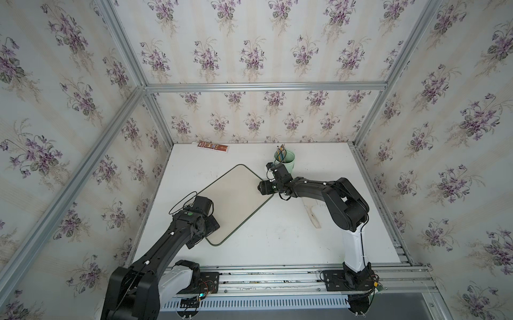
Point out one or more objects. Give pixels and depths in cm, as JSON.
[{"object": "red snack packet", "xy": [202, 144], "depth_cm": 120.5}]
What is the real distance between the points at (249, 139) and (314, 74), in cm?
53.0
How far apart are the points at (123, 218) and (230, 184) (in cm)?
49.3
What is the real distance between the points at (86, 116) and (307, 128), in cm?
104.1
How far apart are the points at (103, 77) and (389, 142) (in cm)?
131.2
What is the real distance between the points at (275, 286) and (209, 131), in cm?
88.5
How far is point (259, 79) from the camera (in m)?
0.97
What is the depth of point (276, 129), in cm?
120.4
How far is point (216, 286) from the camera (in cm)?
73.1
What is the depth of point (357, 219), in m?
0.54
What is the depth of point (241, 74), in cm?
95.2
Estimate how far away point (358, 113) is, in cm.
112.2
